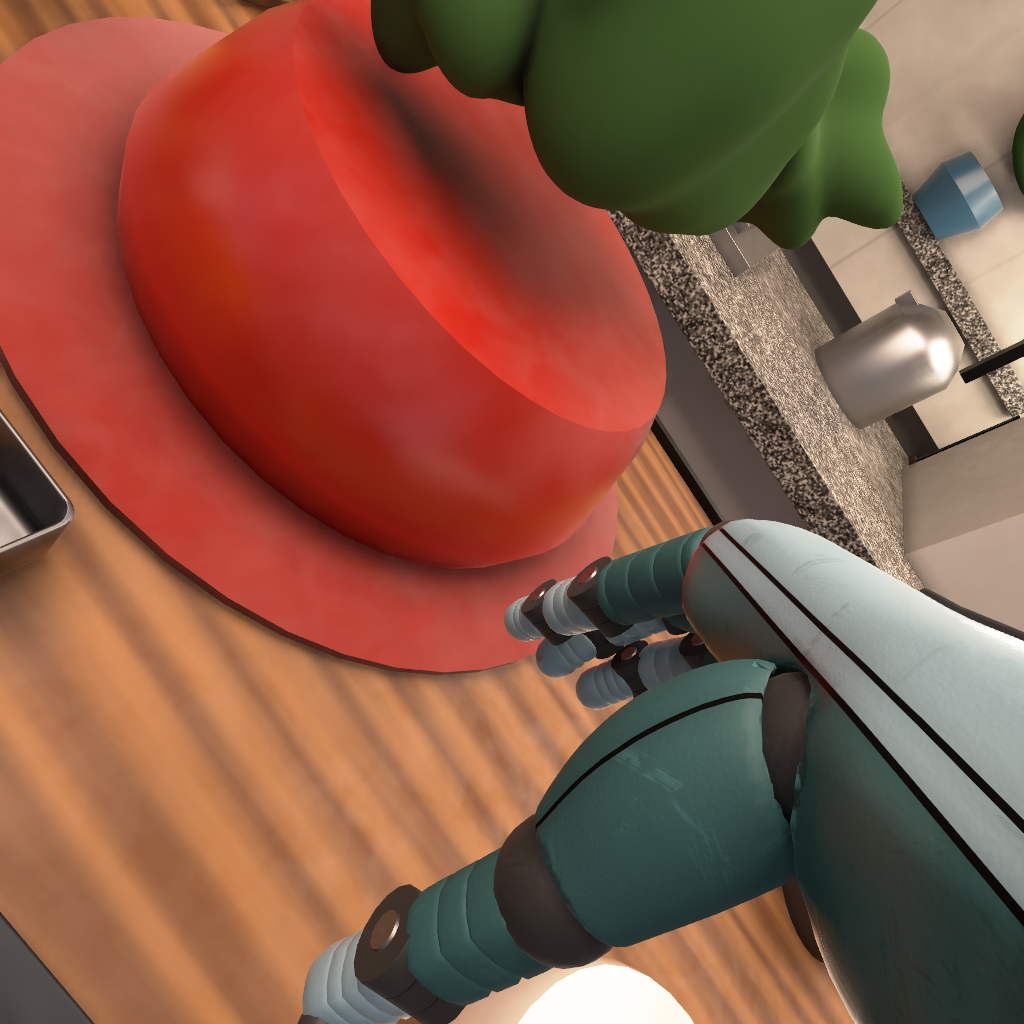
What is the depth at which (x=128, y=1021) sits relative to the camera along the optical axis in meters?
0.281

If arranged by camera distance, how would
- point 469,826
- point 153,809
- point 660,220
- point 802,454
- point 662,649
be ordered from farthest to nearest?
point 802,454 > point 469,826 > point 660,220 > point 153,809 > point 662,649

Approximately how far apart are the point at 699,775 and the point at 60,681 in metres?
0.337

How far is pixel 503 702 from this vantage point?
1.658ft

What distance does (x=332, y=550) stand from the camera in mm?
436

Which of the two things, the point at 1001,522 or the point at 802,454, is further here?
the point at 1001,522

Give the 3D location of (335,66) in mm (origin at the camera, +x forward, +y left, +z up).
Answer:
(400, 105, 265)

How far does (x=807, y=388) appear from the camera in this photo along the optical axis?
1.611 m

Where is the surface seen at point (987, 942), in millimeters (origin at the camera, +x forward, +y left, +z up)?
(48, -34, -31)

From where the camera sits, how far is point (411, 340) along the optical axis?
0.366 m

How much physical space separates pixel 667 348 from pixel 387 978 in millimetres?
1607

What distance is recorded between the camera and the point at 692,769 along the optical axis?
0.074 m

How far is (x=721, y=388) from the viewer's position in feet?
4.563

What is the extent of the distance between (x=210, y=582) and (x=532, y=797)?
0.273m

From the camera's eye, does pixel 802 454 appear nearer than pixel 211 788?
No

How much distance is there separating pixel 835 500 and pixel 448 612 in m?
1.146

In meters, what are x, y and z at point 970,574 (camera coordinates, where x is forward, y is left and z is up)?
(1.555, -1.062, -0.145)

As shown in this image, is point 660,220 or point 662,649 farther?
point 660,220

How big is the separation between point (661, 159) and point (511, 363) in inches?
5.25

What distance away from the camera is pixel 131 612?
1.139 ft

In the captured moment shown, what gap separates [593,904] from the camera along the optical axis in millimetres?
80

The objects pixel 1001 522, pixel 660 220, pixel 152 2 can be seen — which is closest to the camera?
pixel 660 220

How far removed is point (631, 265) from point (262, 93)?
358 millimetres
